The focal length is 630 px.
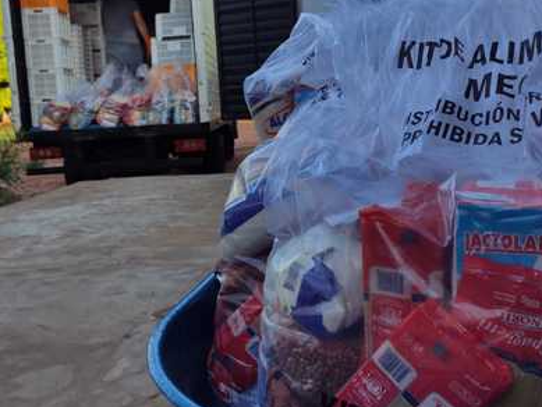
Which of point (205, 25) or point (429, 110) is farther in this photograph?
point (205, 25)

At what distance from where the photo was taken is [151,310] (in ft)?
9.73

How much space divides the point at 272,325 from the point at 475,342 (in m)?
0.28

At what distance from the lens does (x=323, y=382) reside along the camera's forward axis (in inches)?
32.3

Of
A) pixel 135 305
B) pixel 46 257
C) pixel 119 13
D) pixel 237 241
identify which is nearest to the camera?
pixel 237 241

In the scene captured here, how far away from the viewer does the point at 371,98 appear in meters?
0.90

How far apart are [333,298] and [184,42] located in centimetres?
676

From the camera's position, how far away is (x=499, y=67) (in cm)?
80

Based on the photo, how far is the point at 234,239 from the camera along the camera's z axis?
1.14 m

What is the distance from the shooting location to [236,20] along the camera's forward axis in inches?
270

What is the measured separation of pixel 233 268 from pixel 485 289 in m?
0.53

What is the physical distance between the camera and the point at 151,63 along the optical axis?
822cm

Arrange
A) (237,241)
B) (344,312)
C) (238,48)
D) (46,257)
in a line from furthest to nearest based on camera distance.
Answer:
1. (238,48)
2. (46,257)
3. (237,241)
4. (344,312)

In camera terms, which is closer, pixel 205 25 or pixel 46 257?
pixel 46 257

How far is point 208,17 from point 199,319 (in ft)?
23.6

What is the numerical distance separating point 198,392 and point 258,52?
598 centimetres

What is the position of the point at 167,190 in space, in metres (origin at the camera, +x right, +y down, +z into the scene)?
(-1.07, -0.14, 6.56)

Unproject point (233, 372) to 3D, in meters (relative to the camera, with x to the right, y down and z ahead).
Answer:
(-0.06, 0.28, 1.08)

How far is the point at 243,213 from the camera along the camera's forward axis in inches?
43.6

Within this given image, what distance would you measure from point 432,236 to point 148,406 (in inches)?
61.5

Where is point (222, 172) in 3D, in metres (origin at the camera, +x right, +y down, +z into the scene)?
(-0.65, -0.42, 8.39)

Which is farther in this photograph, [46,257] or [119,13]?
[119,13]

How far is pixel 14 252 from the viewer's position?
4315 millimetres
